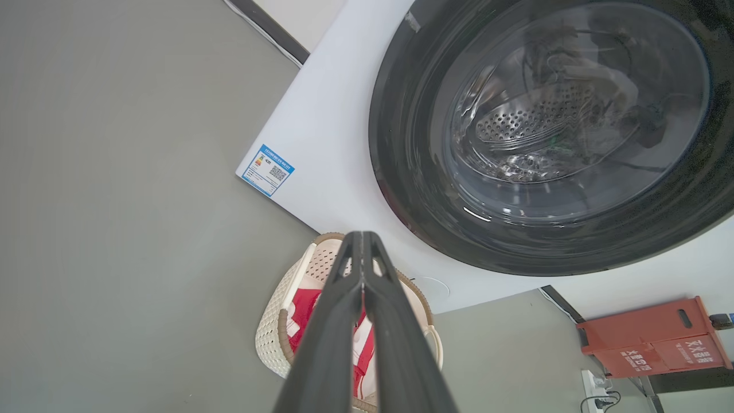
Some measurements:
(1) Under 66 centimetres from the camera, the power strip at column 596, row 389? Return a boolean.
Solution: false
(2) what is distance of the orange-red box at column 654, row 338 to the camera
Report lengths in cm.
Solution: 103.8 centimetres
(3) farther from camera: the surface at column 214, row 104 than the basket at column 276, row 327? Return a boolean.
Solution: true
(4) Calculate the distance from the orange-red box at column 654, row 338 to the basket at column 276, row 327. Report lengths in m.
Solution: 1.492 metres
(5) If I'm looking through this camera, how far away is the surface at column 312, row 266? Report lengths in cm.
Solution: 47.2 centimetres
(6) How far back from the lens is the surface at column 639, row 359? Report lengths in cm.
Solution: 109.5 centimetres
